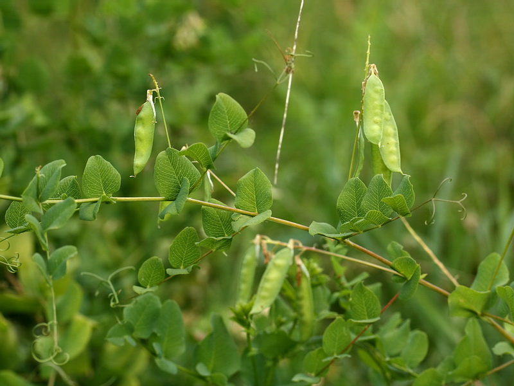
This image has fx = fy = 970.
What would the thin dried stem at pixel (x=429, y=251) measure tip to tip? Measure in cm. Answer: About 3.3 cm, I think.
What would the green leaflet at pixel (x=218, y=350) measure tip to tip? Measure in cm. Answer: About 2.1 cm, I think.
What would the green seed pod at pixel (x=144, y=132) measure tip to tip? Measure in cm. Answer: About 2.8 cm, I think.
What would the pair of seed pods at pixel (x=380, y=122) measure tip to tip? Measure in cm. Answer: About 3.4 cm, I think.
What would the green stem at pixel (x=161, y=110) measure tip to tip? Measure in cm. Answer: About 2.3 cm, I think.
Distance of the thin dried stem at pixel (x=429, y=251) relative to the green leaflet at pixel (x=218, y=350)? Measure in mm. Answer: ~87 mm
